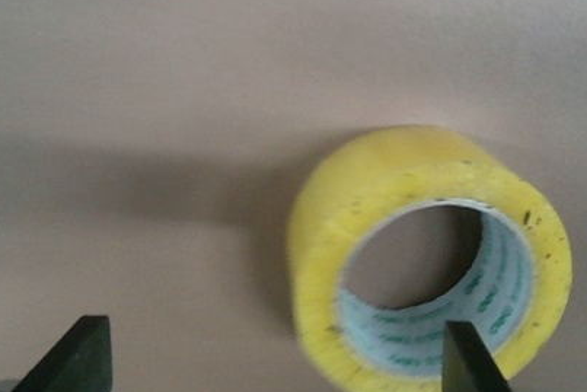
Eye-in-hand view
Query: How far the fingers are from the tape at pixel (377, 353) in cm?
Result: Around 7.8cm.
